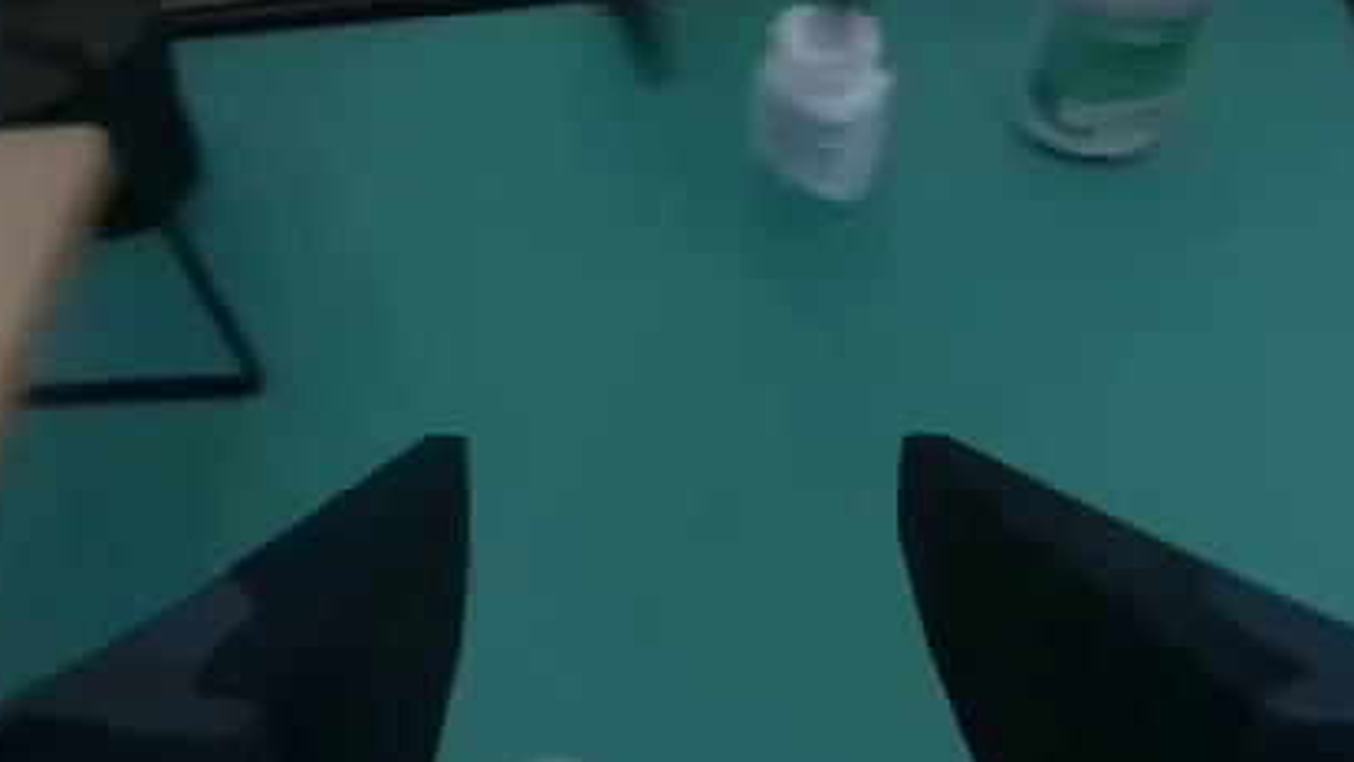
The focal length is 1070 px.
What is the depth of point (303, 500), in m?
0.422
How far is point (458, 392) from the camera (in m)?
0.444
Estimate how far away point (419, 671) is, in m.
0.086
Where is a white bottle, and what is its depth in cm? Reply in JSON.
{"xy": [819, 126], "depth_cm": 44.1}
